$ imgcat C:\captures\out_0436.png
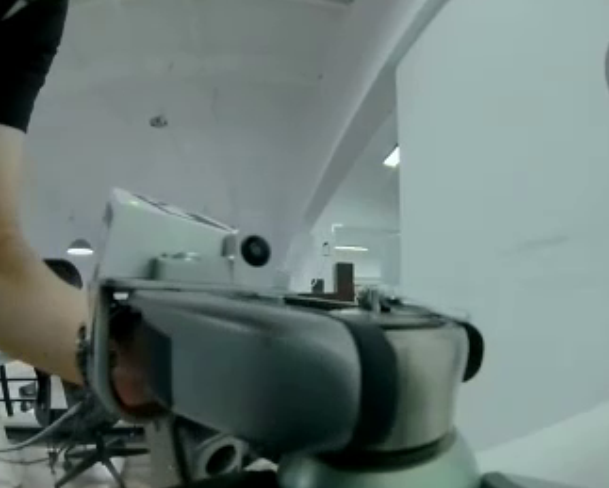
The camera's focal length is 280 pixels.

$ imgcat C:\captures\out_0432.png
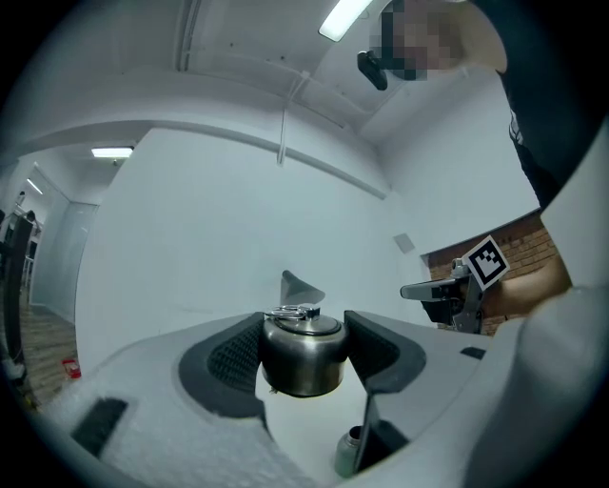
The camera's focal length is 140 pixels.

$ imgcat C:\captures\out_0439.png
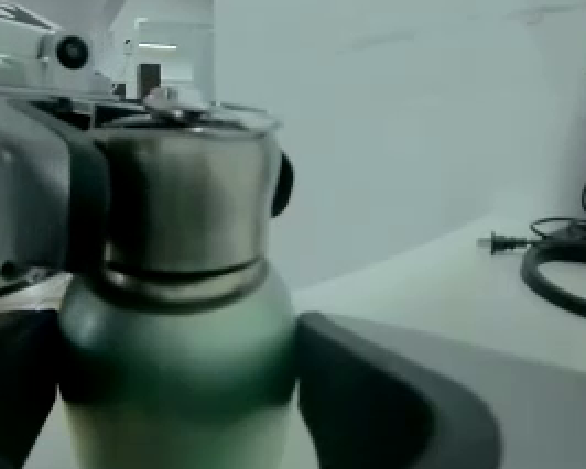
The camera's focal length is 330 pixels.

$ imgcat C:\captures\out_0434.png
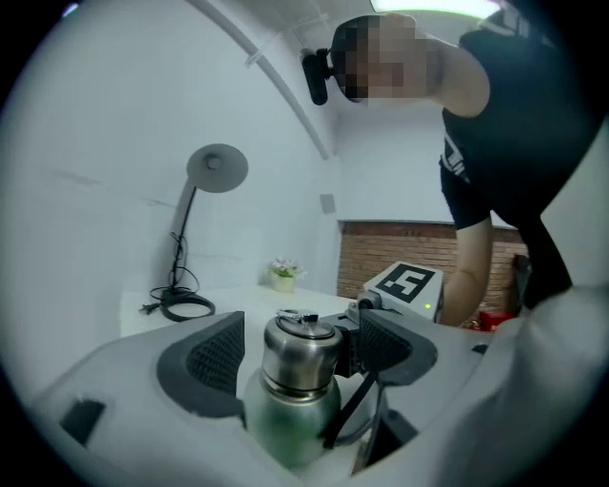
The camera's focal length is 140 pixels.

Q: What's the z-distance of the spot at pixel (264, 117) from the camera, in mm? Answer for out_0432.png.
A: 1028
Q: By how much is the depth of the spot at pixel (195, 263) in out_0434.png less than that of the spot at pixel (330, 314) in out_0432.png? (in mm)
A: 295
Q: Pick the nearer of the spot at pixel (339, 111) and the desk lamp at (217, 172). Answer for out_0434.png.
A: desk lamp at (217, 172)
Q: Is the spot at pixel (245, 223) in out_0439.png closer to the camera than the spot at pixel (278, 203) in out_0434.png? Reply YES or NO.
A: YES
